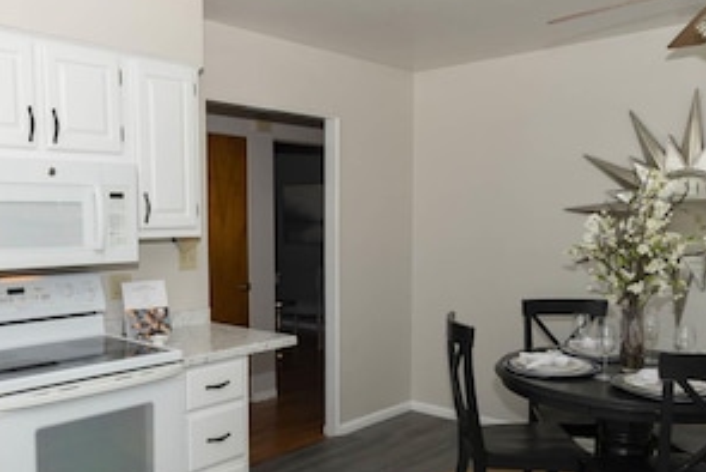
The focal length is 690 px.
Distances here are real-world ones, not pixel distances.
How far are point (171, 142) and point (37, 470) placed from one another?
151cm

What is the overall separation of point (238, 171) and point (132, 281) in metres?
2.22

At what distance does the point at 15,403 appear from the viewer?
2.17 metres

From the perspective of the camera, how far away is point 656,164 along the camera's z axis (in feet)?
13.6

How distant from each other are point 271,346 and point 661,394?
164cm

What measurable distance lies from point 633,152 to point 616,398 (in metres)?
2.03

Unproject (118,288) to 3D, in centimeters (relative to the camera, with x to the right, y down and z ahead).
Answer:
(-115, 26, 322)

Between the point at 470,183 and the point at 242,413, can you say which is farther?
the point at 470,183

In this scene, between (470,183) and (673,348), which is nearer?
(673,348)

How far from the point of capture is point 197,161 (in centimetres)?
322

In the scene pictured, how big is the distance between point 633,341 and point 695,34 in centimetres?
126

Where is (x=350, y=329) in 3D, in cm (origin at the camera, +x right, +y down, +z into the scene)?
(-4, 65, 467)

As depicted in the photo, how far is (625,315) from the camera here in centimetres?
314

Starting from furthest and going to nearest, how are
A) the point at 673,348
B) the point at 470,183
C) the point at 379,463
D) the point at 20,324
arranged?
the point at 470,183, the point at 379,463, the point at 673,348, the point at 20,324

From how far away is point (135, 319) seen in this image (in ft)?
10.2

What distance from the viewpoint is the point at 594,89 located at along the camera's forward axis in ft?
14.4

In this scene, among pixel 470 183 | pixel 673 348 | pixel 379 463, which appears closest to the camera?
pixel 673 348

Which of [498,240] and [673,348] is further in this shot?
[498,240]

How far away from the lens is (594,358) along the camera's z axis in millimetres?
3250

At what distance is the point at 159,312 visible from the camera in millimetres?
3178

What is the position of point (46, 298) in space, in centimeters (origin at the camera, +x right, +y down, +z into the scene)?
(-134, 27, 285)

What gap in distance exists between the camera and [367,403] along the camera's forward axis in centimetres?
483

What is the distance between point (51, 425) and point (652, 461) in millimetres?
2386
